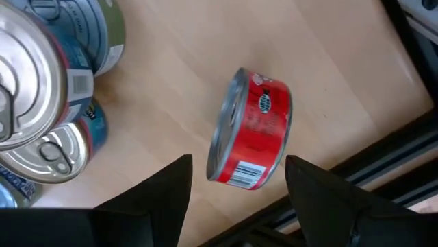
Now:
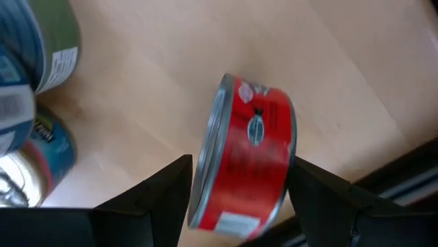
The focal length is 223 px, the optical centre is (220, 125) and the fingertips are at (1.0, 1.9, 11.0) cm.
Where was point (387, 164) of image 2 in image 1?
[362, 150]
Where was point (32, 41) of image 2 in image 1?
[97, 38]
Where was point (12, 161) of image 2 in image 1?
[71, 130]
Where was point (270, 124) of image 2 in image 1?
[275, 100]
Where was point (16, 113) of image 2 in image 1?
[85, 90]
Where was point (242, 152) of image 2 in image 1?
[256, 117]
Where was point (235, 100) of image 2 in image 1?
[251, 83]
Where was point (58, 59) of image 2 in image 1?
[112, 52]
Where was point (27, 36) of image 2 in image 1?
[94, 34]
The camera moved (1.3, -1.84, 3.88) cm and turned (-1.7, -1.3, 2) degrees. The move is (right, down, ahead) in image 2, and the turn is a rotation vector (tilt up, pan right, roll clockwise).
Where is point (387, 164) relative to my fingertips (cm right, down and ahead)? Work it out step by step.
Match in image 1: (362, 150)
Lens distortion: small
Corrected for the turn = (362, 150) rotated by (1.7, 1.3, -2) degrees = (370, 139)
Parallax in y = 139 - 164 = -25 px
Pixels from centre = 139 - 125 = 14 px
Depth = (focal length × move down - pixels from centre × move ahead) / parallax = (223 × (-1.84) - 14 × 3.88) / (-25) = (-410.32 - 54.32) / (-25) = -464.64 / (-25) = 18.6 cm
Right of the camera ≈ 14.1 cm
Down from the camera ≈ 3.2 cm
From the fingertips = (right, down, depth) - fingertips = (14.1, 3.2, 18.6) - (1.0, 1.9, 11.0) = (13.1, 1.3, 7.6) cm
If I closed now, would that point be between the fingertips? no
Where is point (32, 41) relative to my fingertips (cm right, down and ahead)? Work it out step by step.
Match in image 1: (97, 38)
Lens distortion: small
Corrected for the turn = (97, 38) rotated by (1.7, 1.3, -2) degrees = (99, 36)
Parallax in x = 99 - 32 = 67 px
Pixels from centre = 99 - 220 = -121 px
Depth = (focal length × move right - pixels from centre × move ahead) / parallax = (223 × 1.3 - (-121) × 3.88) / 67 = (289.9 - (-469.48)) / 67 = 759.38 / 67 = 11.3 cm
Right of the camera ≈ -9.7 cm
Down from the camera ≈ -4.3 cm
From the fingertips = (right, down, depth) - fingertips = (-9.7, -4.3, 11.3) - (1.0, 1.9, 11.0) = (-10.7, -6.2, 0.3) cm
If I closed now, would that point be between the fingertips? no
